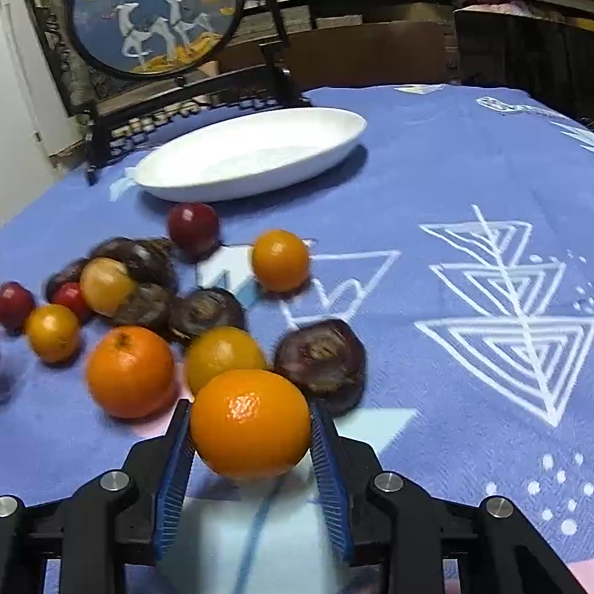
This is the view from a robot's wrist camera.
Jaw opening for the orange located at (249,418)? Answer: About 35 mm.
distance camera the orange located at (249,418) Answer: About 101 mm.
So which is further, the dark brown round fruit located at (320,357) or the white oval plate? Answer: The white oval plate.
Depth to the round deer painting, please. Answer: About 453 mm.
